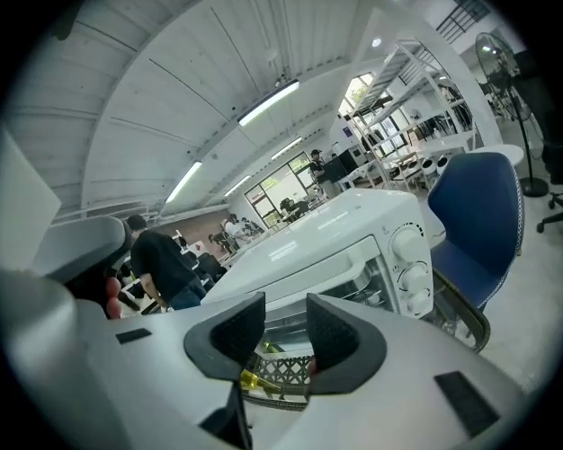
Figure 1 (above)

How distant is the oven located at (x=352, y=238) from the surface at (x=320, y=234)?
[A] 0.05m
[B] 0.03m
[A]
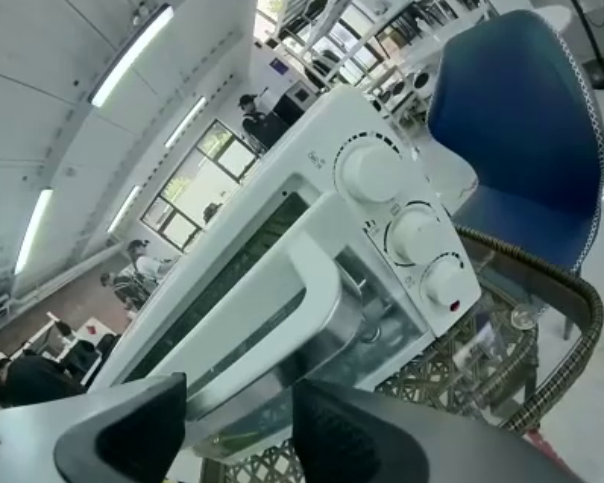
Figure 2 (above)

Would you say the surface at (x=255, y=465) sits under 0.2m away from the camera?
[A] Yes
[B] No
[B]
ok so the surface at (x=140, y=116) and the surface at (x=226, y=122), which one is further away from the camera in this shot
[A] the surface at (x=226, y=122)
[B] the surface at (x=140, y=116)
[A]
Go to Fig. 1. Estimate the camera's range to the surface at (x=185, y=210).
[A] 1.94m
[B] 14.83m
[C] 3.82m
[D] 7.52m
[C]
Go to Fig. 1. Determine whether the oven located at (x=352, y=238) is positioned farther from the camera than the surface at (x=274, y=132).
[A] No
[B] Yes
[A]
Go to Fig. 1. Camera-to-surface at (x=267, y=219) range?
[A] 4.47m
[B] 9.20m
[A]
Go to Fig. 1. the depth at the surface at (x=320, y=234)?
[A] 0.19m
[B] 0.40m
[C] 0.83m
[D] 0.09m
[A]
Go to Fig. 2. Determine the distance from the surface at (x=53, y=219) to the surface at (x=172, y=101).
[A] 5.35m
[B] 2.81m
[B]
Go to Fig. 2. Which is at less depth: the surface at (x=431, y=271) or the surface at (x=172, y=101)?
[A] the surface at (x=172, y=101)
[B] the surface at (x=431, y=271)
[B]
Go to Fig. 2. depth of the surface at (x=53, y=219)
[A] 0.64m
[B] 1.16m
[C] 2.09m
[C]
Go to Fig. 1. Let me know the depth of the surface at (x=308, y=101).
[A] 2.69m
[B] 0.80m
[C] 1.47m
[A]
